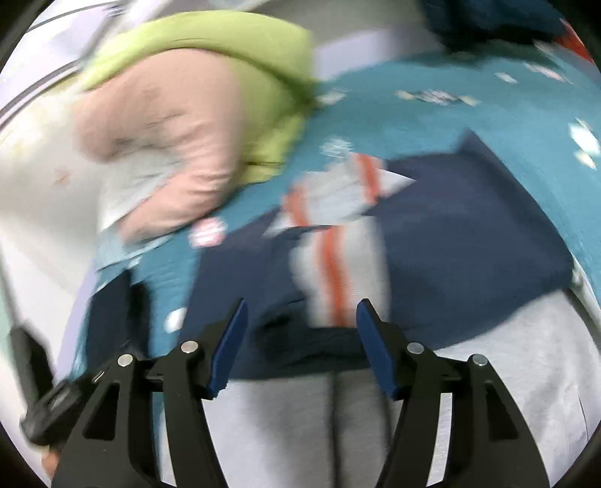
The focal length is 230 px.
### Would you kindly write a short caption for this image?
A robotic gripper hovers over clothes laid out on a bed.

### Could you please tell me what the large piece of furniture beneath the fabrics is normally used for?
It is normally used for sleeping or resting.

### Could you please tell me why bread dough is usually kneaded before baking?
Kneading develops the gluten, which helps the dough become stretchy and hold its shape as it rises.

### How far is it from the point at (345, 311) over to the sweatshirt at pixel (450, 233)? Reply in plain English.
Roughly 12.7 cm.

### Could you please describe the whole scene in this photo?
A black gripper with blue-tipped fingers reaches over a bed with a patterned teal cover. In front of it lies a navy garment with white and orange bands, next to some light grey fabric. Green and pink fabrics are bundled farther back on the left.

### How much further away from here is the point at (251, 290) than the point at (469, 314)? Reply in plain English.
13.6 cm farther.

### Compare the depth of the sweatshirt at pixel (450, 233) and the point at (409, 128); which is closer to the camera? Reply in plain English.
The sweatshirt at pixel (450, 233), I think.

